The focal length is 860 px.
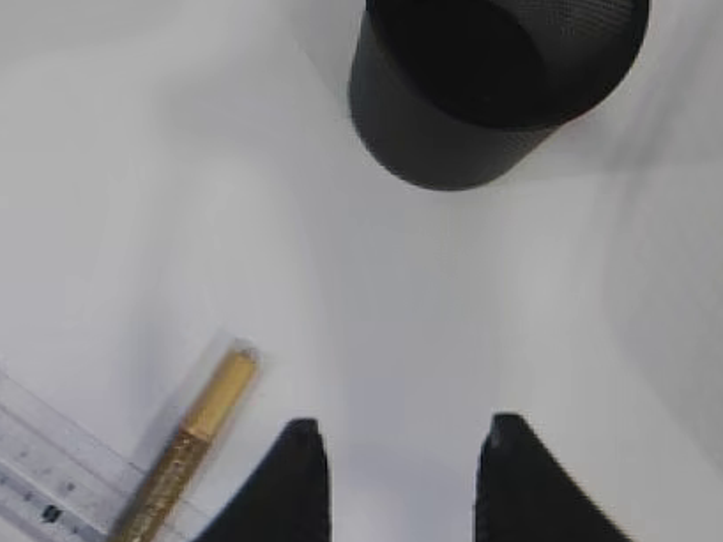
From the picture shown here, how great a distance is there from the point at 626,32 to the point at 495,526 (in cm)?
18.5

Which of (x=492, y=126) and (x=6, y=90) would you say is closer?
(x=492, y=126)

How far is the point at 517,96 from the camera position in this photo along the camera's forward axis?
340 millimetres

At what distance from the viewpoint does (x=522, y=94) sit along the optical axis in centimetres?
34.0

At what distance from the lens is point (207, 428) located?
0.315 m

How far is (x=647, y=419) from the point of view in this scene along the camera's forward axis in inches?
13.38

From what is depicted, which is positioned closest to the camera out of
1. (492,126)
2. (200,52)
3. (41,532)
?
(492,126)

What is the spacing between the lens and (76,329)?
32.6 centimetres

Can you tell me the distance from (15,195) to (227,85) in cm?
8.8

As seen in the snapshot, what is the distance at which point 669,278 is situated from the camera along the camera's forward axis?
345mm

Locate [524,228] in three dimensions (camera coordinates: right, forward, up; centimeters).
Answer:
(6.5, 34.3, 1.7)

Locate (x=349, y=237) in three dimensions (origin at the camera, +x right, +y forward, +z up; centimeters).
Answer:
(-0.5, 33.7, 1.3)

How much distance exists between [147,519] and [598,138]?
224 mm

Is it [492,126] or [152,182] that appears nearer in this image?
[492,126]

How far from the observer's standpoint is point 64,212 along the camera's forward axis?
1.082 ft

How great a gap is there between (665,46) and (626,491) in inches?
7.15

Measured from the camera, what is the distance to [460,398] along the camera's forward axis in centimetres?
33.5

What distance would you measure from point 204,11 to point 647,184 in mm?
189

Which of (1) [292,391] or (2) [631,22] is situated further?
(1) [292,391]

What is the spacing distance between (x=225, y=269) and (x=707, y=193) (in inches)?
7.74

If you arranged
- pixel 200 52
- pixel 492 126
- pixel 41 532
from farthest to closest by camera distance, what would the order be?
pixel 200 52
pixel 41 532
pixel 492 126

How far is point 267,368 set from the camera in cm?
33.0

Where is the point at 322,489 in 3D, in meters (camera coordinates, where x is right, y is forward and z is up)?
(-0.005, 0.103, -0.026)
